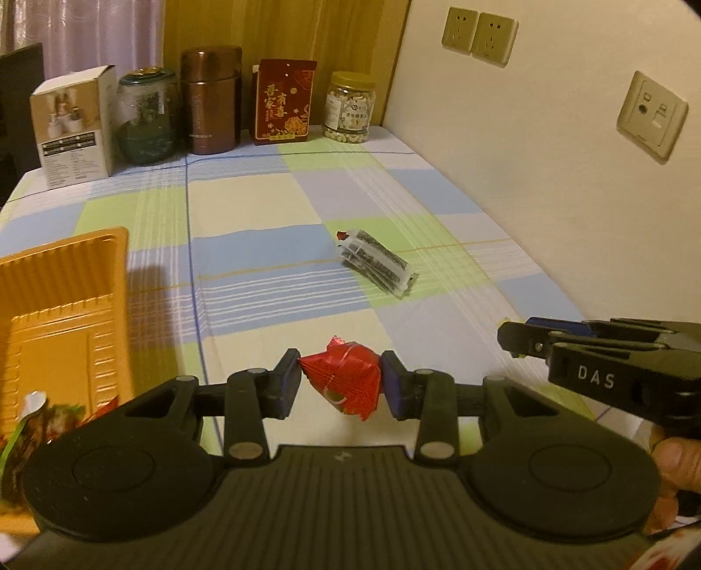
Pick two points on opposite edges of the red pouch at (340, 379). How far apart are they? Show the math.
Actual size ≈ 3.0 cm
Endpoints: (325, 397), (368, 348)
Size in pixels = √((368 − 325)² + (397 − 348)²) = 65 px
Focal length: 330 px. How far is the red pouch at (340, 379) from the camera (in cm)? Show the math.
Depth = focal length × actual size / size in pixels = 330 × 3.0 / 65 = 15.2 cm
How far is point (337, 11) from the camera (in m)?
0.50
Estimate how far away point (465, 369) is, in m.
0.29
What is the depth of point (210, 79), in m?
0.44
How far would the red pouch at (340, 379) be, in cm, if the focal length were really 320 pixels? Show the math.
Depth = focal length × actual size / size in pixels = 320 × 3.0 / 65 = 14.8 cm
